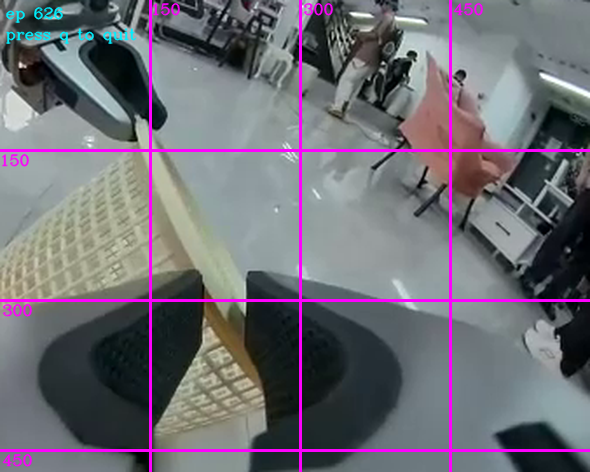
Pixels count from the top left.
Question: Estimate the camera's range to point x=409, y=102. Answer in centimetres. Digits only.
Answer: 535.8

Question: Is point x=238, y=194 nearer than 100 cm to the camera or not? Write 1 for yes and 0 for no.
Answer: 1

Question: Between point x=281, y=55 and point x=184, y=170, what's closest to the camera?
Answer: point x=184, y=170

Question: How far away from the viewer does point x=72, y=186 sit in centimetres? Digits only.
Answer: 42.0

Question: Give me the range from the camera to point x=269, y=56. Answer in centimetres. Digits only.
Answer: 245.8

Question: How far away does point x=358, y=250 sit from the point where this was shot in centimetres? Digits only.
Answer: 90.5

